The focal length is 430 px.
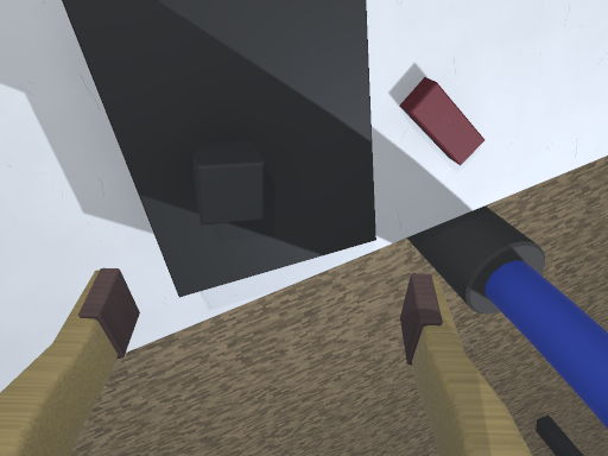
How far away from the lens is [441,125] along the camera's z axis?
31.5cm

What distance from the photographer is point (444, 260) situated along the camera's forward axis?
45.2 cm

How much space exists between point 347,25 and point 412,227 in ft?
0.69

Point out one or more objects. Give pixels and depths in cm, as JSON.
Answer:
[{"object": "block", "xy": [442, 120], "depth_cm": 31.4}, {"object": "box", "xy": [239, 94], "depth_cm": 21.4}]

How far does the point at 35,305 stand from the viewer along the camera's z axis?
1.037ft

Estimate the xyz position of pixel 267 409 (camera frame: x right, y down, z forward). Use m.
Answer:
(-0.151, 0.756, 1.806)

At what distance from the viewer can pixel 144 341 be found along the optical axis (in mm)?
362

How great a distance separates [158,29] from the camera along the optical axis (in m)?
0.19

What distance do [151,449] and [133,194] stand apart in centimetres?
176.2

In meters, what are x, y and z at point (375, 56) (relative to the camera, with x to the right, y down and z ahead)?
(0.049, -0.117, 0.294)

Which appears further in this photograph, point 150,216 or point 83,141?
point 83,141

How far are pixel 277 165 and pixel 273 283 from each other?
15.5cm

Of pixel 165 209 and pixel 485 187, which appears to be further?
pixel 485 187

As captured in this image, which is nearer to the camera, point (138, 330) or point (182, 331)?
point (138, 330)

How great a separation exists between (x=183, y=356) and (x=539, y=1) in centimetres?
148.1

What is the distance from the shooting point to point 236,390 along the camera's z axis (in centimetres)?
169.0

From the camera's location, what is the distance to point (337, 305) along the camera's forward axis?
1612mm

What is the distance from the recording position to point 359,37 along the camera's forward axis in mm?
217
